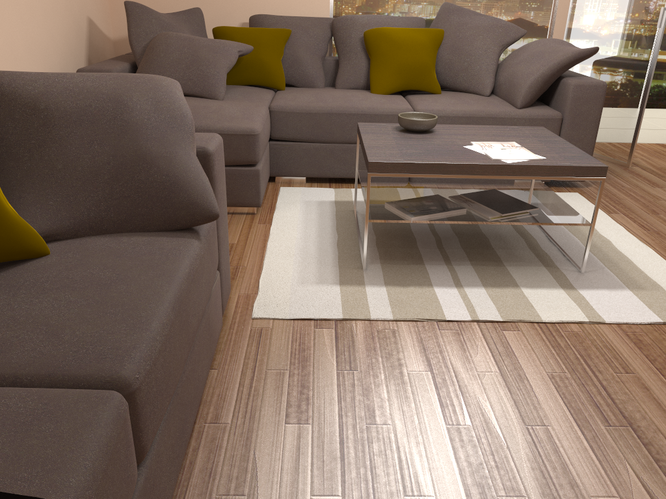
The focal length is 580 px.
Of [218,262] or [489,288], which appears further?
[489,288]

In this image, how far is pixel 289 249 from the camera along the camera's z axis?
120 inches

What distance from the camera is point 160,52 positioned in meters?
3.90

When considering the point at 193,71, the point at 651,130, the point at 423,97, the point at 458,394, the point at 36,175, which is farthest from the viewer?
the point at 651,130

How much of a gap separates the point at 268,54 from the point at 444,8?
1467 millimetres

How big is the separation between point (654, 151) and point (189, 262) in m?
5.02

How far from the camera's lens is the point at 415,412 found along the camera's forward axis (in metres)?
1.91

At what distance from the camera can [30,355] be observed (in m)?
1.20

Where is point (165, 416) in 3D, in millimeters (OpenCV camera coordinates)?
(-412, 412, 1420)

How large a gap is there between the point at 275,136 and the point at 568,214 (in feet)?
6.57

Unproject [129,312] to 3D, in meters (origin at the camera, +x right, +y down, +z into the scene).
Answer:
(-0.48, 0.15, 1.37)

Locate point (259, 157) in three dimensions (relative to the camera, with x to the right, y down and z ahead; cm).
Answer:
(-43, -54, 340)

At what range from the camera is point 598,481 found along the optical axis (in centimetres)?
165

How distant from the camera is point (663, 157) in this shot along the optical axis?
5.09 metres

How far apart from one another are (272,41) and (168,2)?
1.16m

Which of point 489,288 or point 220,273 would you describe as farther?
point 489,288

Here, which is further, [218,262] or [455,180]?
[455,180]

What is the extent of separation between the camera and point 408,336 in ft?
7.64

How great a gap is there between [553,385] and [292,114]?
255cm

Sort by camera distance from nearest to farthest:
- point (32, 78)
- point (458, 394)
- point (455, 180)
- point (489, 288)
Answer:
point (32, 78) → point (458, 394) → point (489, 288) → point (455, 180)

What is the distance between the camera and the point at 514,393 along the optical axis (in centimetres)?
201

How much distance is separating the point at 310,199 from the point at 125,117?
2.08m

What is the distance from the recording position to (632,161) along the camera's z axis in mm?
4943
